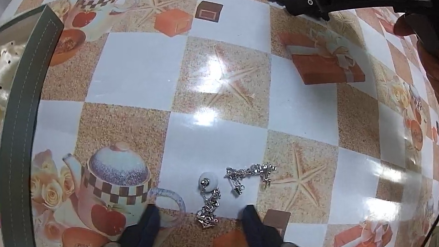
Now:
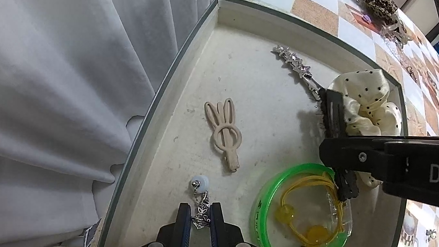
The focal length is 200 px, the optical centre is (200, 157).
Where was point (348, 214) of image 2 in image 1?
out of view
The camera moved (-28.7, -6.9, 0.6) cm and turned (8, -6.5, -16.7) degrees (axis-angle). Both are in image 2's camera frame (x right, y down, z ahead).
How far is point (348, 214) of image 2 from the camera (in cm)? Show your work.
Same point in image 1: out of view, so can't triangulate
Estimated depth ≈ 11.2 cm
